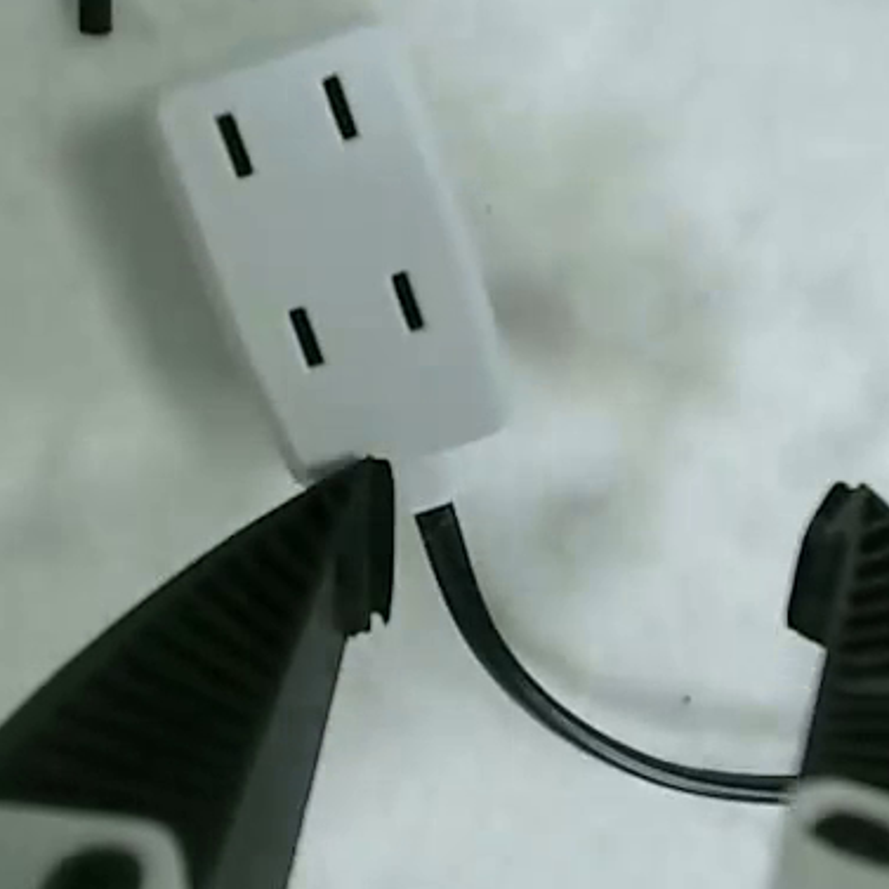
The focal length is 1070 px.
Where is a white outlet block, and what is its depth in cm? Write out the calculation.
Location: (336, 248)
Edges: (269, 62), (405, 453)
Span in the image = sqrt((405 - 269)**2 + (453 - 62)**2) = 414 px
Actual span ~ 4.5 cm
Distance = focal length * actual span / span in the image = 1070 * 4.5 / 414 = 11.6 cm
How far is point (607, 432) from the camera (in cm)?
14.2
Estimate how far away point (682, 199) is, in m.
0.137
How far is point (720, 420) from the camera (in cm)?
14.2
